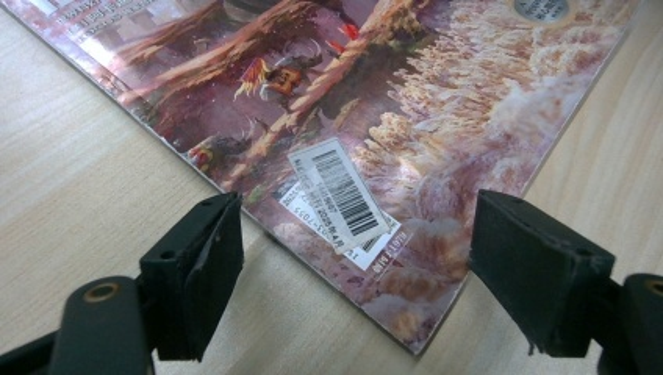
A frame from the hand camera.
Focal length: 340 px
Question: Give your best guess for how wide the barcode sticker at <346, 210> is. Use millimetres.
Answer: 18

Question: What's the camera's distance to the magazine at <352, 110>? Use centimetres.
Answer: 12.9

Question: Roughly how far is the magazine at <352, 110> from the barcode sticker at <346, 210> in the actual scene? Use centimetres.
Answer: 4.2

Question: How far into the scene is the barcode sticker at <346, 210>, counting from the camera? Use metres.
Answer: 0.110

